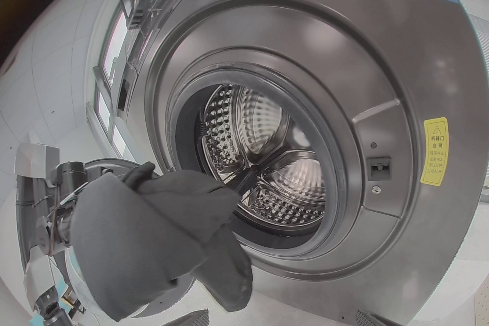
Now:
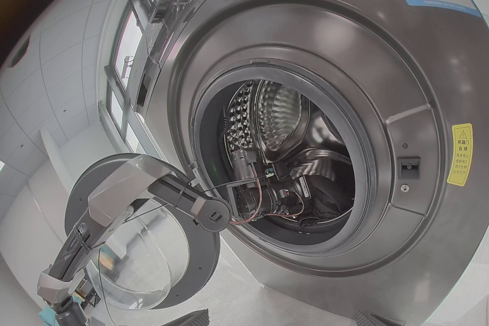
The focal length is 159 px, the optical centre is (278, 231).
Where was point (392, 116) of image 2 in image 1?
[359, 114]
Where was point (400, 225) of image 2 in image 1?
[374, 227]
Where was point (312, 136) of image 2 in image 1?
[293, 138]
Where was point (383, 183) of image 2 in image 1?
[353, 185]
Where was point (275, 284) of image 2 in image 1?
[261, 287]
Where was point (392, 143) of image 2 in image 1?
[360, 142]
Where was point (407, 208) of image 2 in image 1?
[380, 210]
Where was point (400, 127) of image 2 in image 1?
[368, 126]
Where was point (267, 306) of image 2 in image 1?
[252, 310]
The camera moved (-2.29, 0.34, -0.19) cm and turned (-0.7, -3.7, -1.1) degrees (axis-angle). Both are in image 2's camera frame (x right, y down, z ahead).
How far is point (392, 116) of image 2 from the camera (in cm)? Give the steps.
Match in image 1: (359, 114)
Lens distortion: too large to triangulate
Estimated depth ≈ 9.5 cm
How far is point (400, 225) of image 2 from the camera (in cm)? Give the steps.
Match in image 1: (374, 227)
Lens distortion: too large to triangulate
Estimated depth ≈ 15.6 cm
